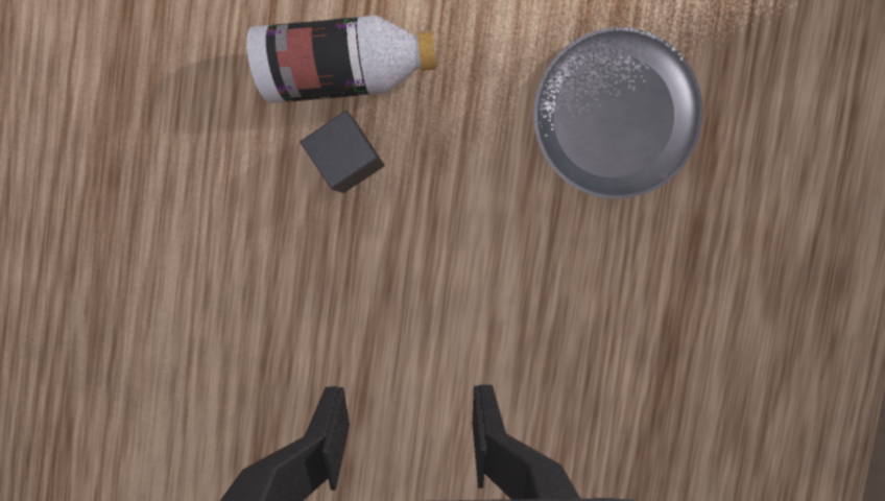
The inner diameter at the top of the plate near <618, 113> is 15 cm.
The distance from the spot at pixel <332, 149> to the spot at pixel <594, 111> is 24 cm.
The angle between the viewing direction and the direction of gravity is 3 deg.
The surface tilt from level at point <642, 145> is 0 deg.
